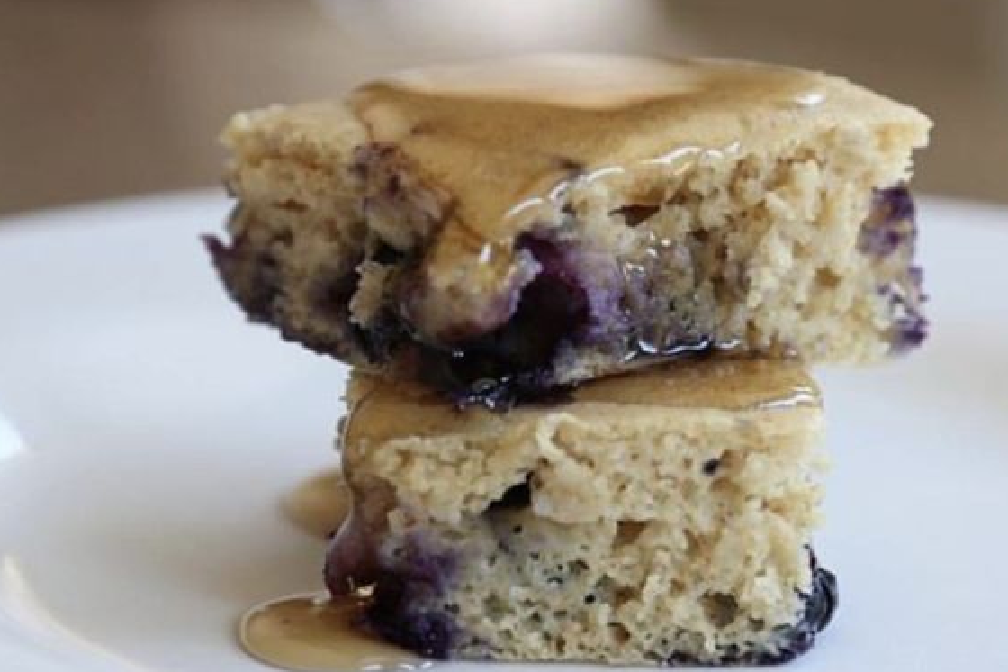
the stacked baked pancake square located at column 585, row 339 physical width: 7.3 cm.
the stacked baked pancake square located at column 585, row 339 distance from lens: 38.8 cm.
